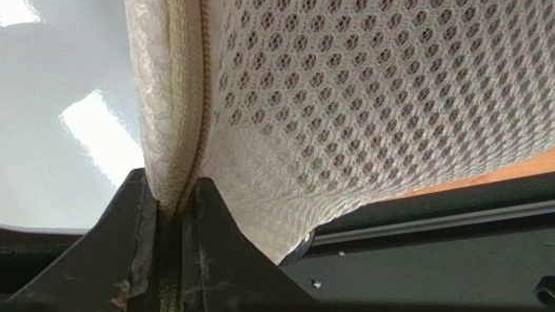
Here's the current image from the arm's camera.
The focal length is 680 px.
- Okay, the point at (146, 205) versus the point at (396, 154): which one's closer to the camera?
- The point at (146, 205)
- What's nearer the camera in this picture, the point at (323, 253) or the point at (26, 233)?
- The point at (26, 233)
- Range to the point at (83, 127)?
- 34.1 cm
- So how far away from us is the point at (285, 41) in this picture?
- 13.6 cm
